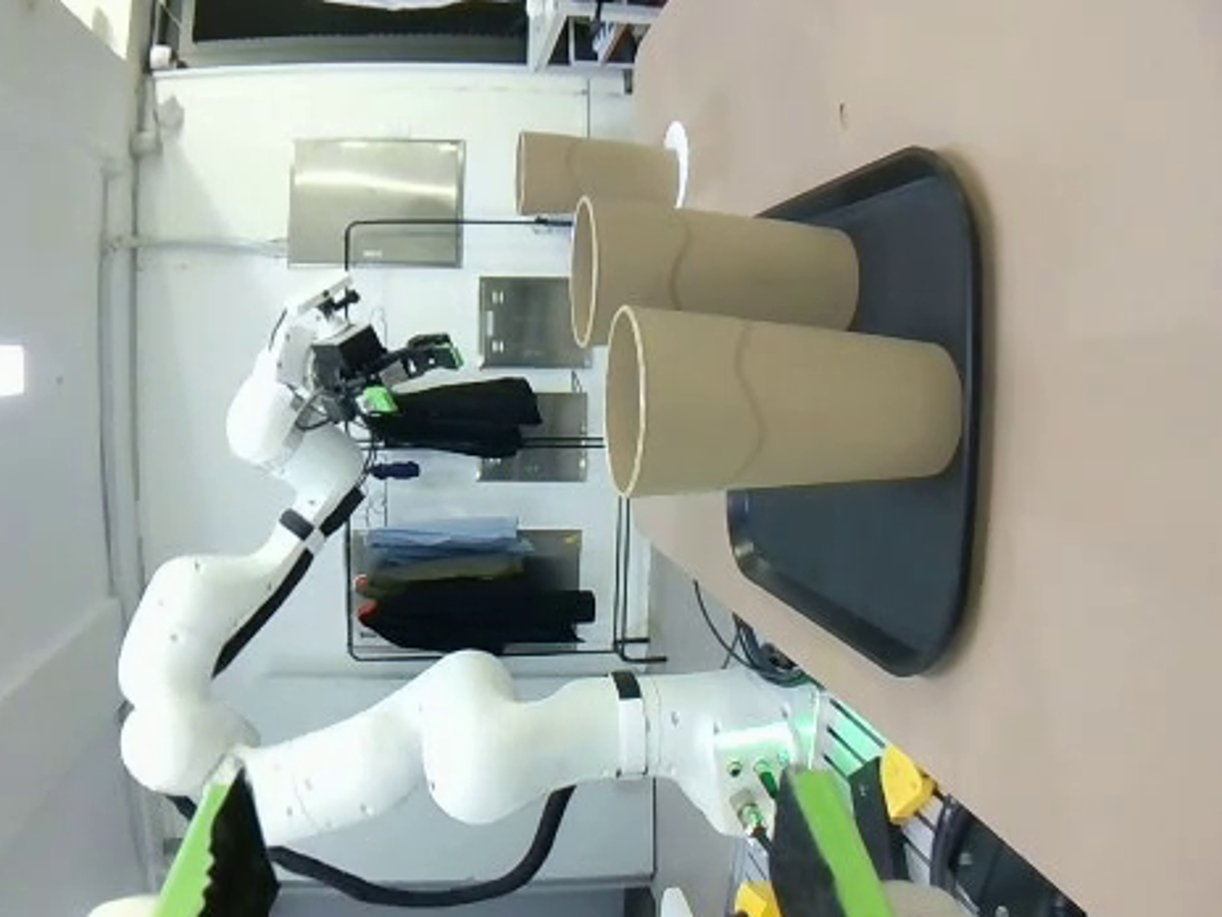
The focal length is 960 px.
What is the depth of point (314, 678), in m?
4.30
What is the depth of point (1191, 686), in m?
0.26
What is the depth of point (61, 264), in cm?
337.4
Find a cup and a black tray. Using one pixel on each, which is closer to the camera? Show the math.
Cup: pixel (717, 401), depth ~ 38.9 cm
Black tray: pixel (870, 559), depth ~ 50.7 cm
Comparison: 38.9 < 50.7
Closer: cup
